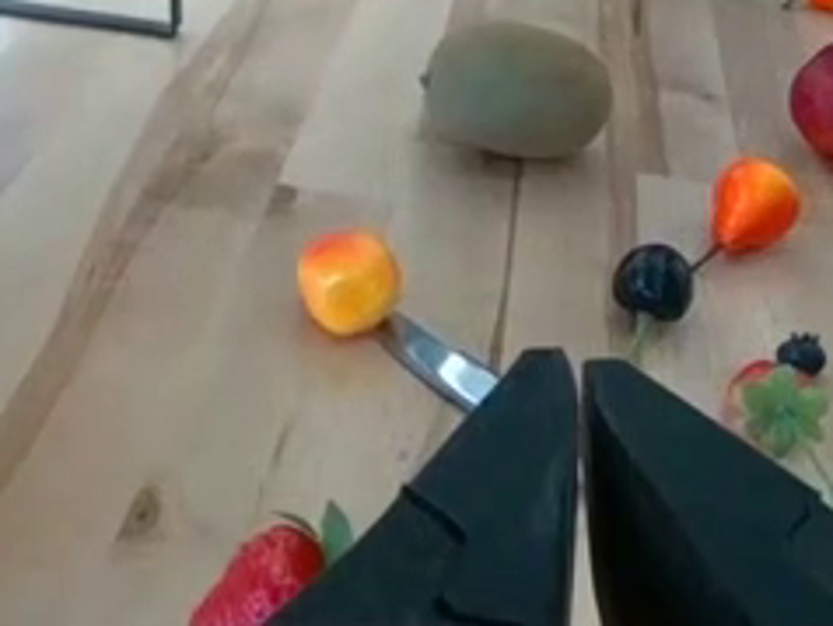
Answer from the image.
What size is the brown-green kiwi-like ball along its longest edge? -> about 71 mm
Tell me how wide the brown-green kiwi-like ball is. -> about 50 mm
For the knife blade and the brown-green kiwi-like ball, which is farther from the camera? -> the brown-green kiwi-like ball
